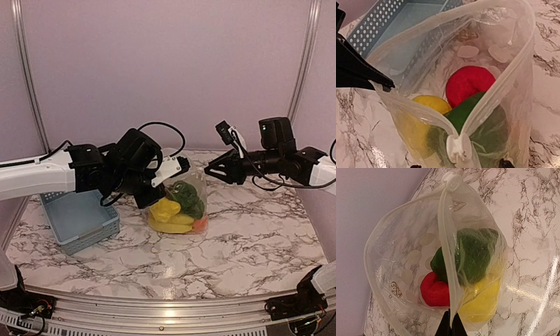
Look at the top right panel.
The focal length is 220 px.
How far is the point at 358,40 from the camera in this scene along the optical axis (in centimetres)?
51.3

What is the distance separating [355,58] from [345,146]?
0.327m

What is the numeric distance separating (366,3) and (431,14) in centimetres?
31.3

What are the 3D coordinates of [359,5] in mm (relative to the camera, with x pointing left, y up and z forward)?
(322, 275, 716)

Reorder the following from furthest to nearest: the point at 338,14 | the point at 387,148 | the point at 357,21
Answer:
1. the point at 357,21
2. the point at 387,148
3. the point at 338,14

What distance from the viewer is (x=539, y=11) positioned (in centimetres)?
48.8

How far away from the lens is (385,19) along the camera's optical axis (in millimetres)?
574

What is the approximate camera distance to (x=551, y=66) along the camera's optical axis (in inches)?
15.81

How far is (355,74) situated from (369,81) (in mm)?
15

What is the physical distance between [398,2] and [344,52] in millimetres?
490

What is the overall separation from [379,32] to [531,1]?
41.2cm

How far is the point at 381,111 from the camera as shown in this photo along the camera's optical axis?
0.448m

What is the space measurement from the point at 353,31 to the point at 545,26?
1.493 ft

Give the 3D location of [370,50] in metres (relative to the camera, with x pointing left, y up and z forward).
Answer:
(0.205, 0.084, 0.553)

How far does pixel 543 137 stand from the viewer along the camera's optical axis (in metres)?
0.338

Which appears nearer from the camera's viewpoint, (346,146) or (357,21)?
(346,146)

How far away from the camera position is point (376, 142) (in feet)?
1.348

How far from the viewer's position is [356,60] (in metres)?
0.172

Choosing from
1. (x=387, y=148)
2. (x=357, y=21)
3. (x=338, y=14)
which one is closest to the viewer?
(x=338, y=14)

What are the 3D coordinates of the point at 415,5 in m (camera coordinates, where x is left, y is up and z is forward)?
(0.099, 0.229, 0.618)

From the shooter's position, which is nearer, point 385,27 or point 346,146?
point 346,146

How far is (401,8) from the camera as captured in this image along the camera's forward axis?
0.620 meters
